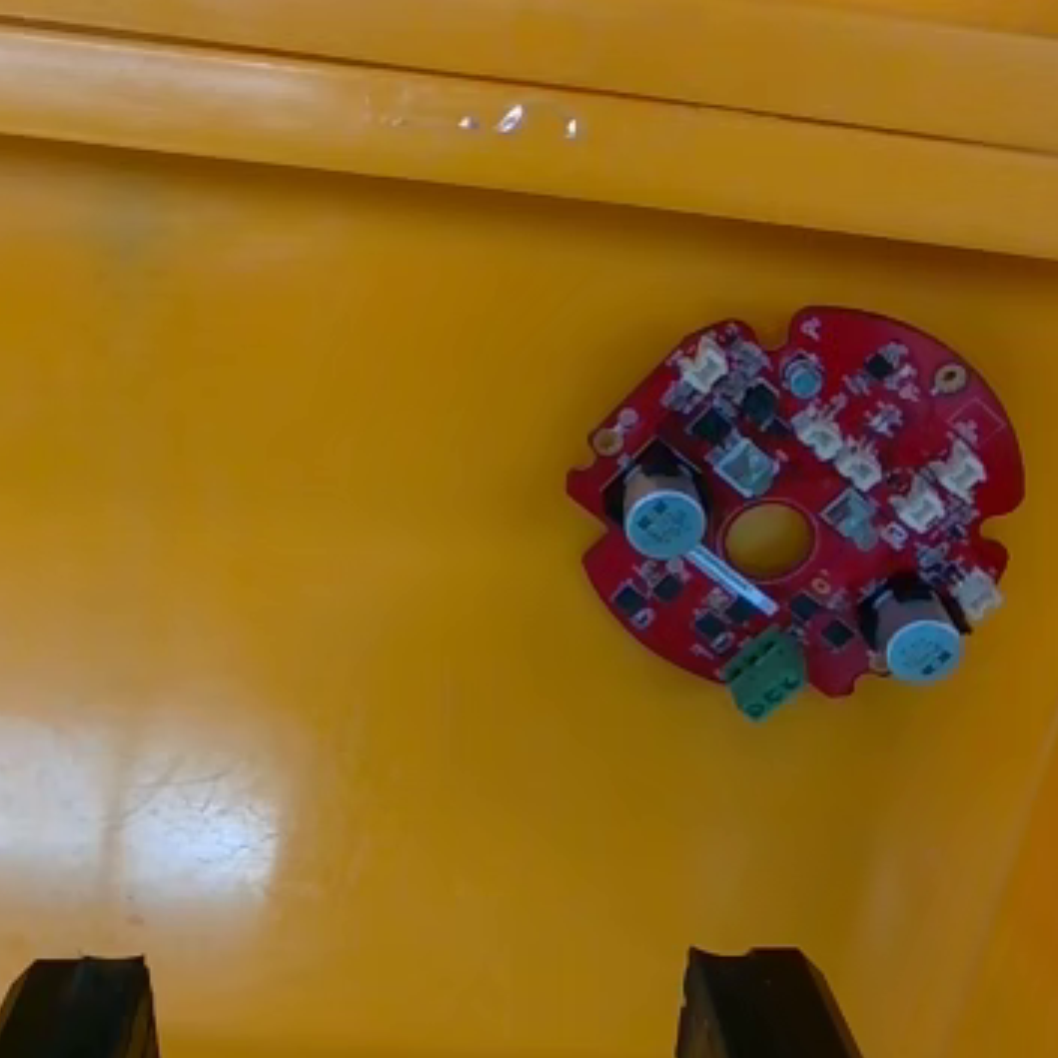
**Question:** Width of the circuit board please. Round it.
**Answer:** I'd estimate 9 cm.

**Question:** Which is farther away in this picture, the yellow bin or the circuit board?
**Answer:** The circuit board is farther.

